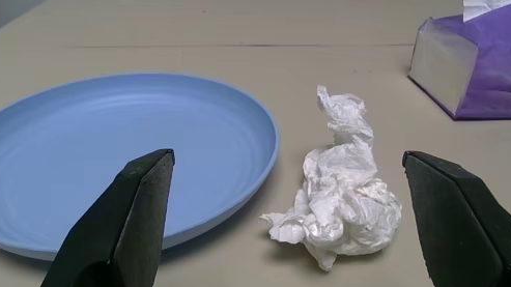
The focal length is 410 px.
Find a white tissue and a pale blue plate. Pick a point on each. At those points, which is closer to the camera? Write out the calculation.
White tissue: at (345, 211), depth ≈ 18.3 cm
Pale blue plate: at (20, 178), depth ≈ 23.6 cm
Depths: 18.3 < 23.6
Closer: white tissue
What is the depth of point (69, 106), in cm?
30.8
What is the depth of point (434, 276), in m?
0.099
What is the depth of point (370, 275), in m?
0.188
